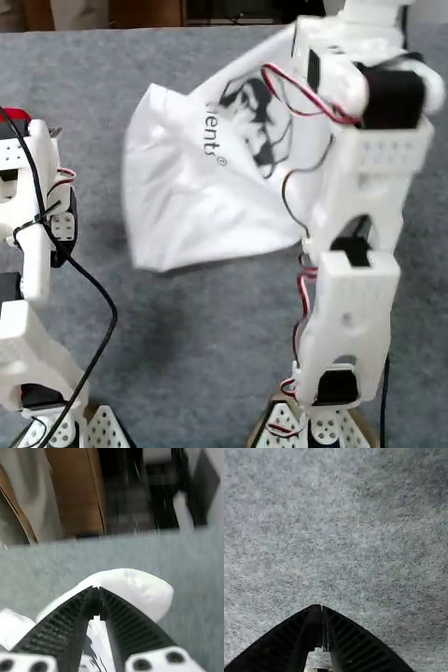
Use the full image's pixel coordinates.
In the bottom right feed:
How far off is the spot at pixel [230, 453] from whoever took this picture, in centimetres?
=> About 13.0 cm
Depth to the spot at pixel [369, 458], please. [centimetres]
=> About 13.3 cm
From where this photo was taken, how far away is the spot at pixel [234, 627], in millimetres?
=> About 222 mm
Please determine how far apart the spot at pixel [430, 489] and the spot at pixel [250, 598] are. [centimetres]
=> About 13.3 cm
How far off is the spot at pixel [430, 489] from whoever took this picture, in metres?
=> About 0.144 m
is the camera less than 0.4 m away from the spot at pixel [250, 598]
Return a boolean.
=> True
